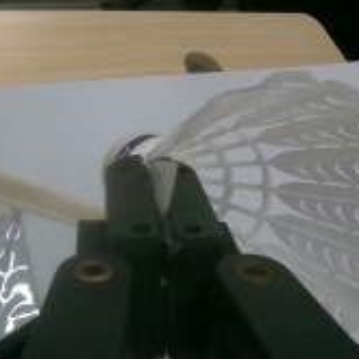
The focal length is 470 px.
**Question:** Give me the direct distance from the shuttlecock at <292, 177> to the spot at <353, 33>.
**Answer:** 1.132 m or so.

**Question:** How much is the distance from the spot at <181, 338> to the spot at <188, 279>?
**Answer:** Close to 0.011 m.

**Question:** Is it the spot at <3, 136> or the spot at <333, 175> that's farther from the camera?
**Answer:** The spot at <3, 136> is farther.

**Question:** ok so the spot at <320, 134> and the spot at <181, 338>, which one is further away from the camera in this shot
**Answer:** The spot at <320, 134> is more distant.

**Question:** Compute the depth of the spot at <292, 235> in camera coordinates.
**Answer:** Around 0.174 m.

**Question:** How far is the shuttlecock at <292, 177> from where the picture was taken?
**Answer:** Around 0.173 m.

